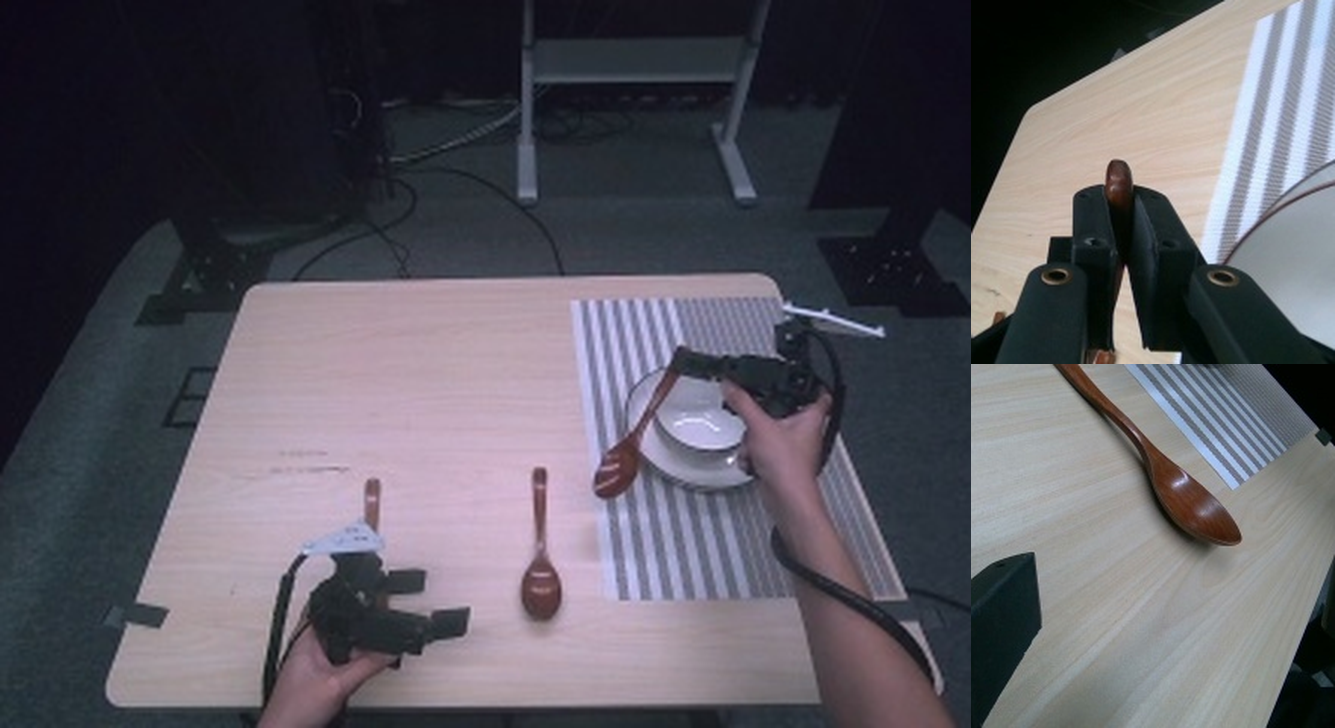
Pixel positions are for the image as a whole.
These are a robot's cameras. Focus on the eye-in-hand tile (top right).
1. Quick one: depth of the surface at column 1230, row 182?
The depth is 27.8 centimetres.
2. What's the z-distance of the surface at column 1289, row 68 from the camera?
It's roughly 29.2 centimetres from the lens.
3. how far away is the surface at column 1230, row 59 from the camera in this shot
The depth is 34.3 centimetres.
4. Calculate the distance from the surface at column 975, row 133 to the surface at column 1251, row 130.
Roughly 110.9 centimetres.
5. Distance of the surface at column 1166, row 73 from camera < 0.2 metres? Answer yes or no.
no
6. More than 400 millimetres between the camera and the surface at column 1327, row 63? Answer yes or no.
no
